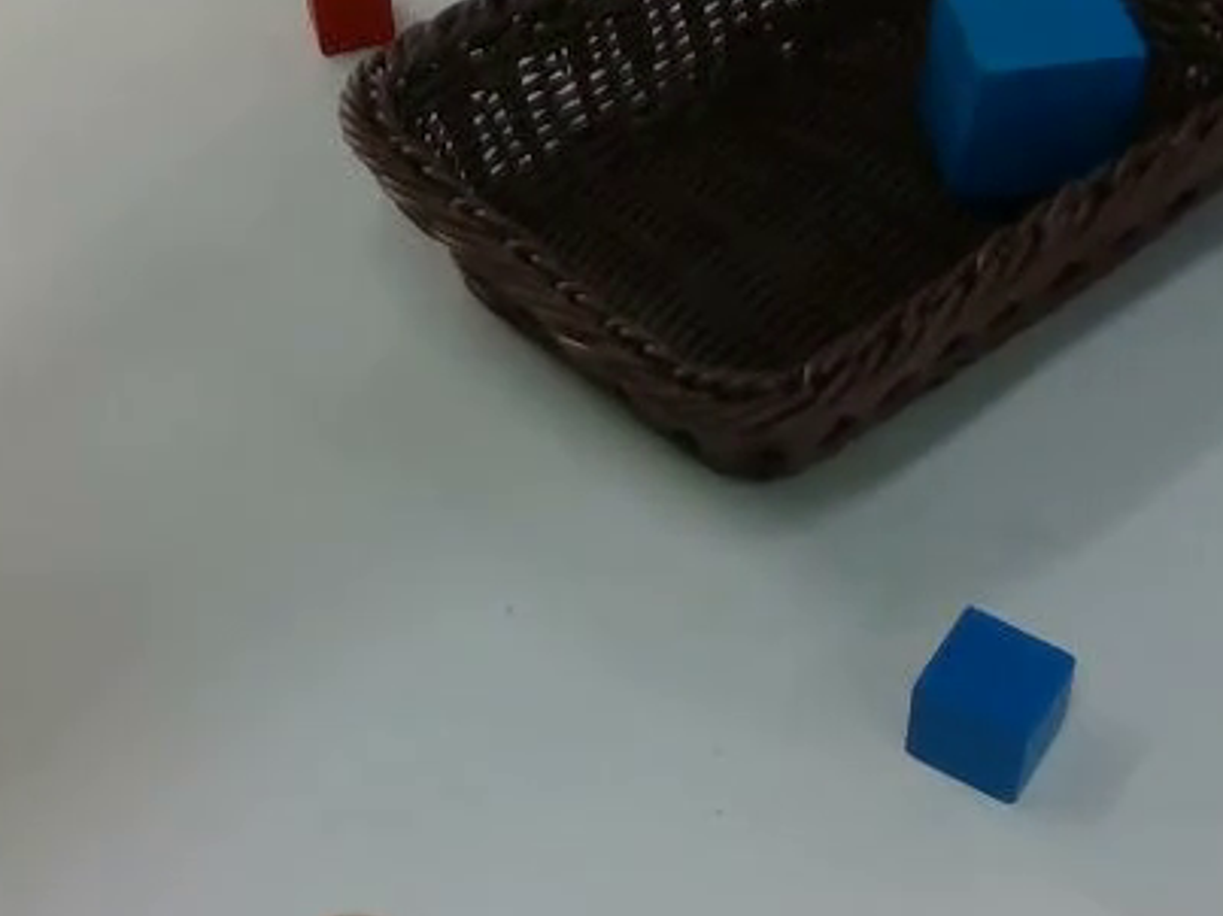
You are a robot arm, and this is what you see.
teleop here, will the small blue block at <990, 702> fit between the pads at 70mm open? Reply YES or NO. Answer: YES
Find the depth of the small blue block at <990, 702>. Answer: Around 42.8cm.
